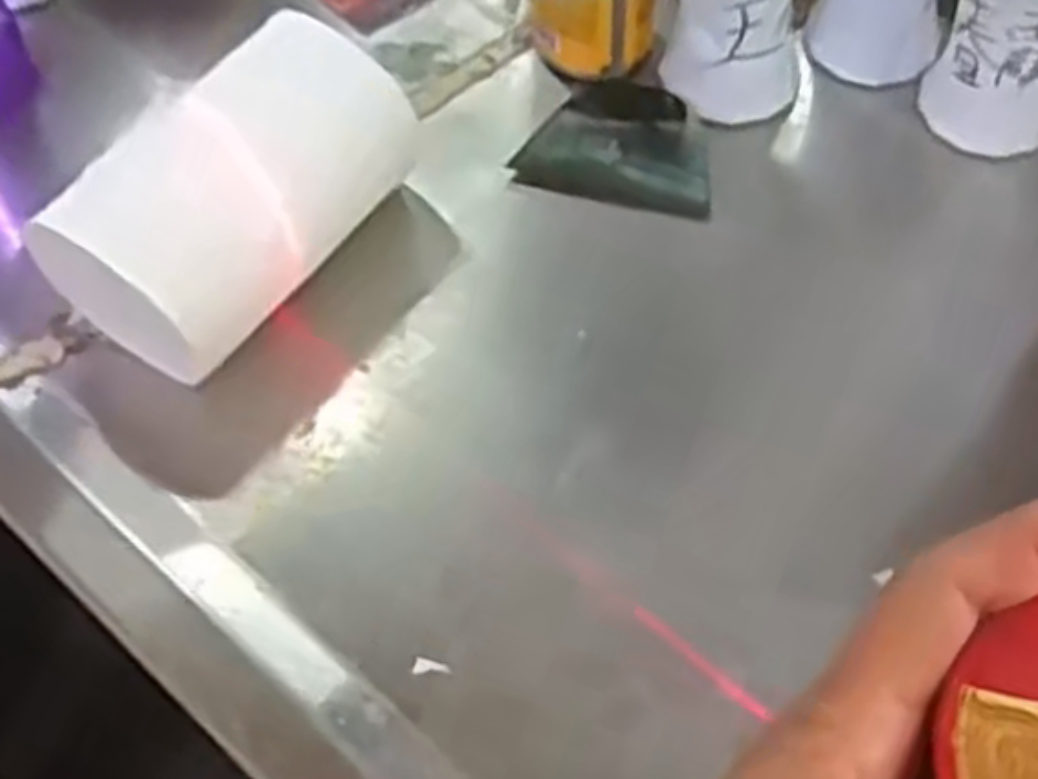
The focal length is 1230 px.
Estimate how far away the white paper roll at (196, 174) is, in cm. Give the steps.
Edges: (90, 326), (366, 53)
Actual span ≈ 14.2 cm
Span in pixels = sqrt((366 - 90)^2 + (326 - 53)^2) = 388 px
Distance = focal length * actual span / span in pixels = 1230 * 14.2 / 388 = 45.0 cm
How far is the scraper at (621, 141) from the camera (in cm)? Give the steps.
Edges: (508, 160), (711, 201)
Actual span ≈ 8.7 cm
Span in pixels = sqrt((711 - 508)^2 + (201 - 160)^2) = 207 px
Distance = focal length * actual span / span in pixels = 1230 * 8.7 / 207 = 51.7 cm
